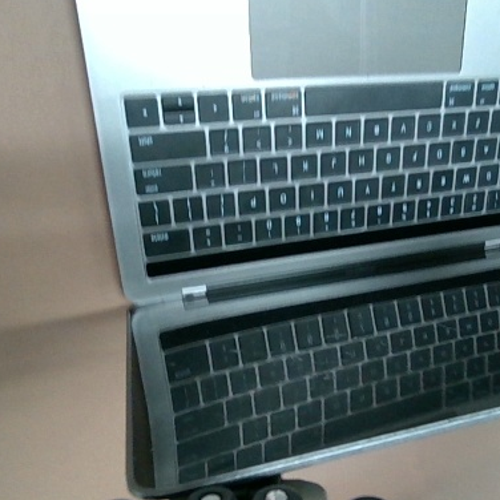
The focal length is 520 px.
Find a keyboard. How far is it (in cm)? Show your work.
Pixel: (249, 174)
Edge pixels: (333, 85), (354, 243)
Span in the image = √((354 - 333)² + (243 - 85)²) = 159 px
Actual span ≈ 10.0 cm
Depth = focal length · actual span / span in the image = 520 · 10.0 / 159 = 32.7 cm
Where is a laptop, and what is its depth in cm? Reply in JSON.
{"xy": [326, 112], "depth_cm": 30.3}
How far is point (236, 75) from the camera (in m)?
0.279
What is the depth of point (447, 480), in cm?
47.4
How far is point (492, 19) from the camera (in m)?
0.317
